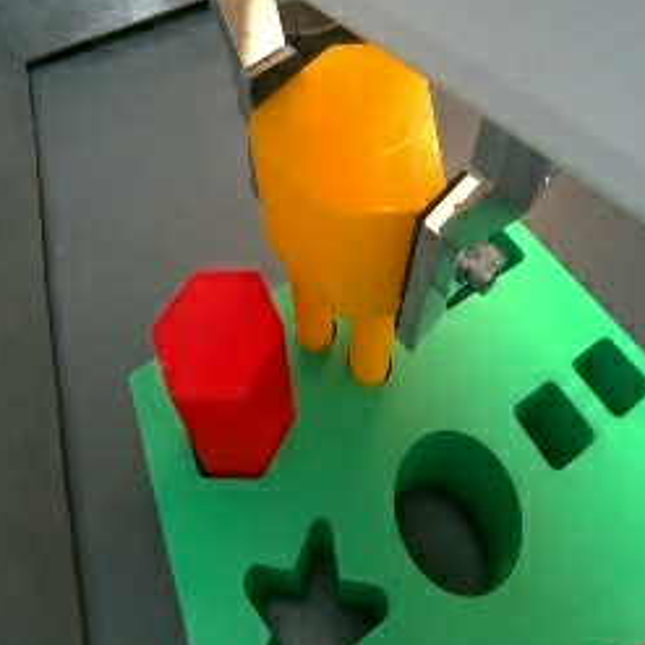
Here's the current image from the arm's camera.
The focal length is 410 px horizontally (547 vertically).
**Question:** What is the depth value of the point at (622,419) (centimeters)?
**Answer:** 18.9cm

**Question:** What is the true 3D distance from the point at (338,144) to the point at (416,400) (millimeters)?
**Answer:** 105mm

